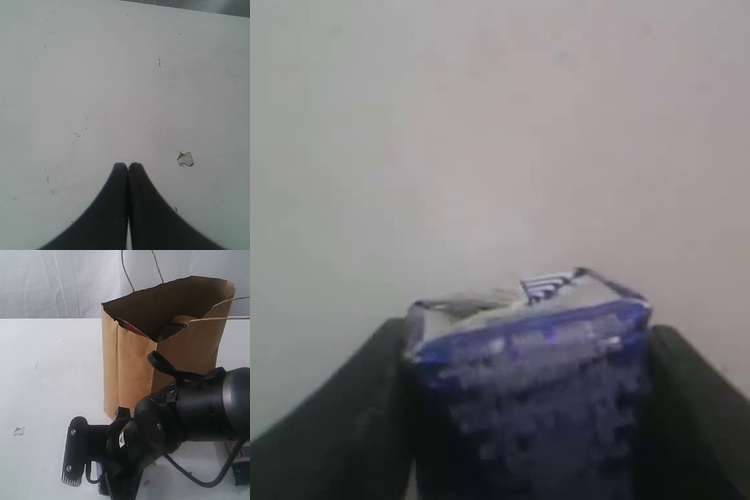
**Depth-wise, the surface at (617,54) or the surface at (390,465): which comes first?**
The surface at (390,465)

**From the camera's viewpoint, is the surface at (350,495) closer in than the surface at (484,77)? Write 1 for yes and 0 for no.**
1

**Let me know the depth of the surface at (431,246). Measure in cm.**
15cm

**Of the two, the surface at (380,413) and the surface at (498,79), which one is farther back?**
The surface at (498,79)

